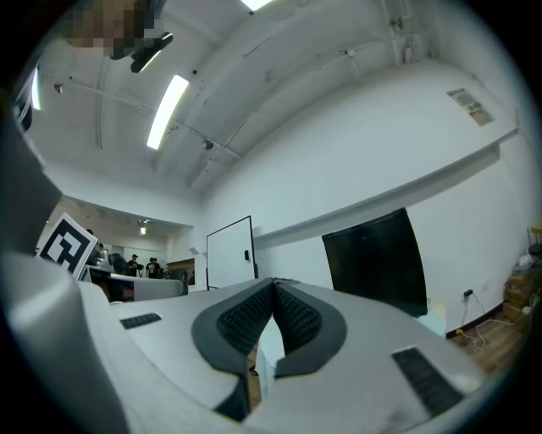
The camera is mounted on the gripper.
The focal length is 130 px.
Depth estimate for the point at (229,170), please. It's 240.9 cm away.
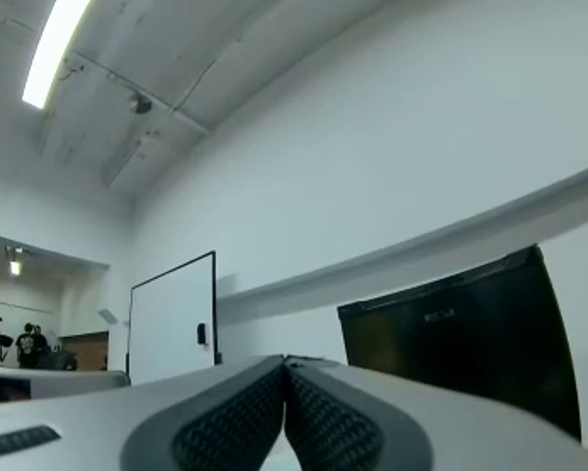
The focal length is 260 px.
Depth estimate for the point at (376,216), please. It's 106.3 cm away.
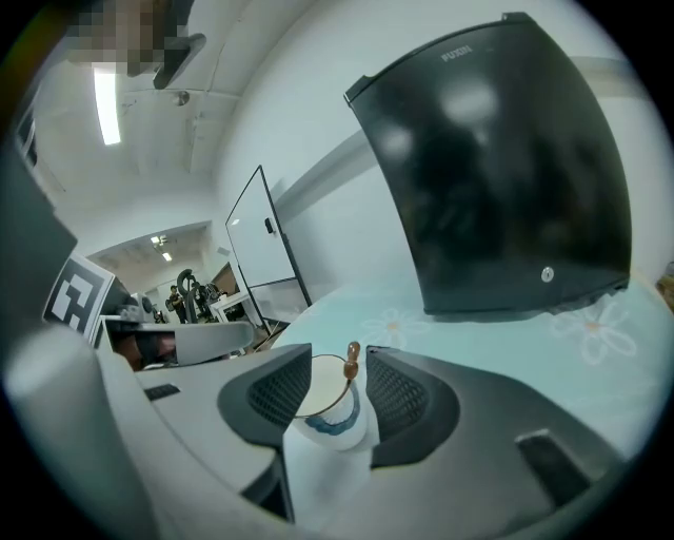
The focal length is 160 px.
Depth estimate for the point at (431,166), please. It's 18.6 cm away.
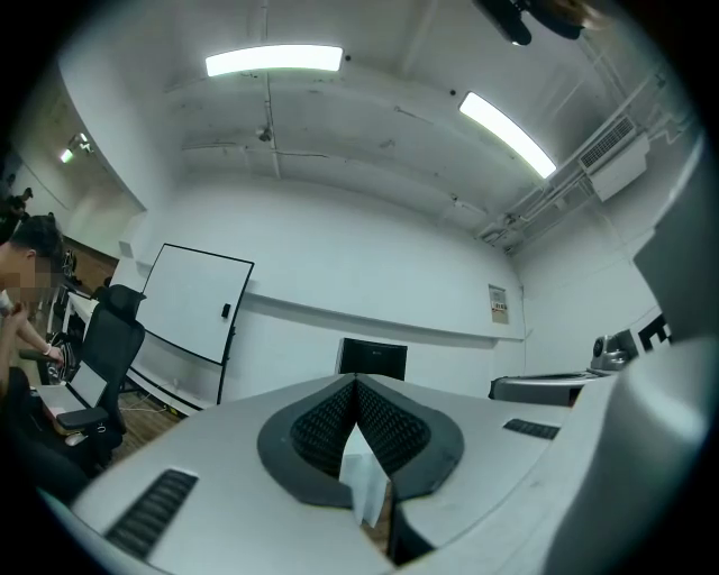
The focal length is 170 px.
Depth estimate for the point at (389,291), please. It's 168.4 cm away.
